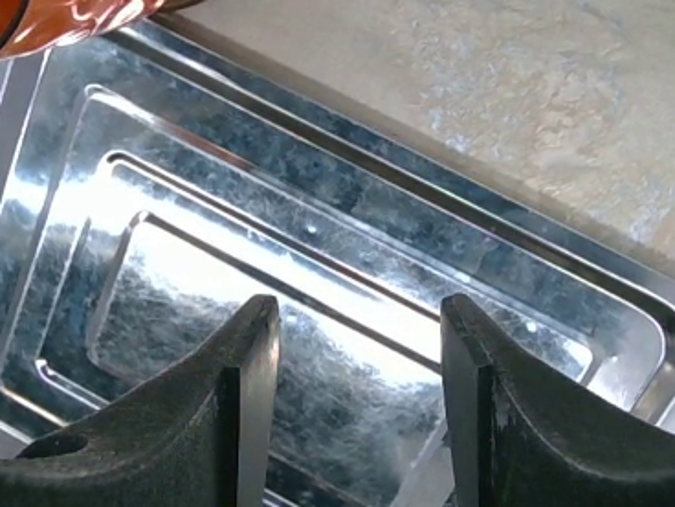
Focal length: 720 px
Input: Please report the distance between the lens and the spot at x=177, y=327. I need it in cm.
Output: 35.8 centimeters
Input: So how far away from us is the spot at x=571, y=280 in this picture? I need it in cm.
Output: 30.6 centimeters
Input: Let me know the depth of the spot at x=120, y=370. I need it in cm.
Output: 37.3 centimeters
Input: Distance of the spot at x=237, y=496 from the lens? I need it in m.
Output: 0.099 meters
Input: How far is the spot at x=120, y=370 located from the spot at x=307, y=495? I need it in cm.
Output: 11.4 centimeters
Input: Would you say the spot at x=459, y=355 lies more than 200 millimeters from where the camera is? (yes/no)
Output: No
